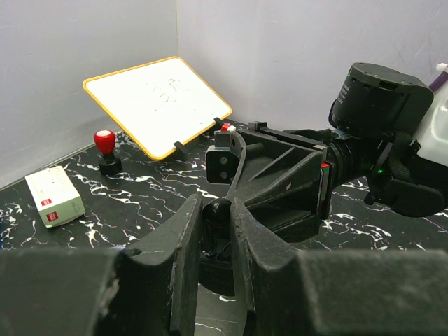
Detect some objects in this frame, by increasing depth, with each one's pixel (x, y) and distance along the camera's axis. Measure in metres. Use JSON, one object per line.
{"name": "white box", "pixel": [57, 201], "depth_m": 0.380}
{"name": "whiteboard with yellow frame", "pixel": [160, 104], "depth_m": 0.580}

